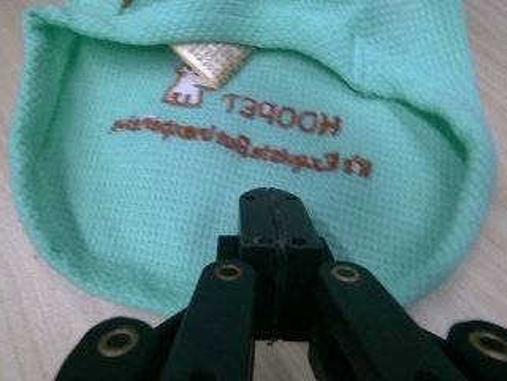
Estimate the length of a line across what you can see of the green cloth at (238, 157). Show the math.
True span ≈ 17.6 cm
Endpoints: (11, 157), (493, 157)
Apparent span = 493 - 11 = 482 px
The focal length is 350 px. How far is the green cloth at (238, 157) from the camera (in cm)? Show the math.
Distance = focal length * true span / apparent span = 350 * 17.6 / 482 = 12.8 cm
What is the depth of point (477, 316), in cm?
10.3
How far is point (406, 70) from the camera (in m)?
0.134
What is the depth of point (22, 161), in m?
0.127
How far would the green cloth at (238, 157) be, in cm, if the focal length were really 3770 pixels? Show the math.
Distance = focal length * true span / apparent span = 3770 * 17.6 / 482 = 137.7 cm
